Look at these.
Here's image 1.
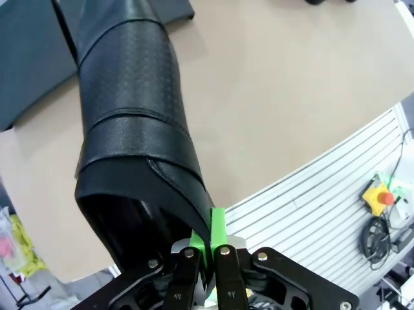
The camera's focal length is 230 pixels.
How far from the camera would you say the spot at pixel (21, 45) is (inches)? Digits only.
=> 11.7
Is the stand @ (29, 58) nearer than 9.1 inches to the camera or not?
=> No.
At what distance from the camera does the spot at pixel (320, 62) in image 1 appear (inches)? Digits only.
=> 17.3
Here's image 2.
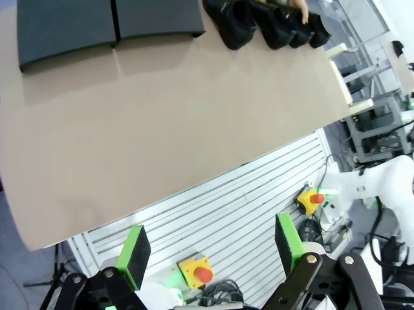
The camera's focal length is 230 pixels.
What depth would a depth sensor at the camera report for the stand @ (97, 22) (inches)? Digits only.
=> 15.4
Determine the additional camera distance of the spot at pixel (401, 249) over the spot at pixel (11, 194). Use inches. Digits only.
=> 68.1
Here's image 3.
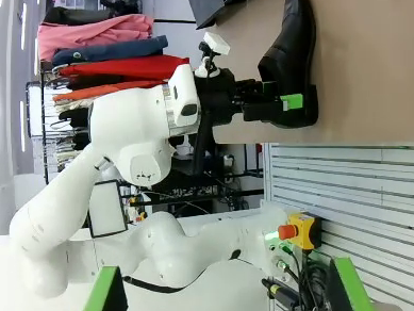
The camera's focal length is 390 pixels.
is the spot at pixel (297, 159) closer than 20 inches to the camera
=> No.
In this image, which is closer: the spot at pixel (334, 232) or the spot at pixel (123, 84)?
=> spot at pixel (334, 232)
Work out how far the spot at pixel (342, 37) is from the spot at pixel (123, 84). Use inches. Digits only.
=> 66.2
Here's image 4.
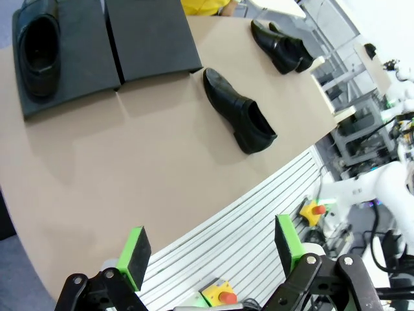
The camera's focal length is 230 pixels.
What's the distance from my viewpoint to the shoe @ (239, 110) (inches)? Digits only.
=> 22.7
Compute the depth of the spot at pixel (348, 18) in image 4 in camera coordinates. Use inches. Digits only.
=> 111.0
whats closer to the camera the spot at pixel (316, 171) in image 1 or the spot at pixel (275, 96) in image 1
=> spot at pixel (275, 96) in image 1
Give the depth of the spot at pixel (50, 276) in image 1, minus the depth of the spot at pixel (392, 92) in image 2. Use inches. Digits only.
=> -21.3
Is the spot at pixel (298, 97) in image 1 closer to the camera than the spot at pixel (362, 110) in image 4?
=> Yes.
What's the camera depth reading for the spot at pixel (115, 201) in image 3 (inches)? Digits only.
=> 50.4
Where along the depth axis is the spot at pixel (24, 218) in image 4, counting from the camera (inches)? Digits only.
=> 13.3
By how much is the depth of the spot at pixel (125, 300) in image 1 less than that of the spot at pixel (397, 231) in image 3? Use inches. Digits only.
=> 23.7
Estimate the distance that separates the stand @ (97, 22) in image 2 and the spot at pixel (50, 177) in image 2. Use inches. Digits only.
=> 12.8
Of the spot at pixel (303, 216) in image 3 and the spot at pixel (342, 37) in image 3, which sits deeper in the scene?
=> spot at pixel (303, 216) in image 3
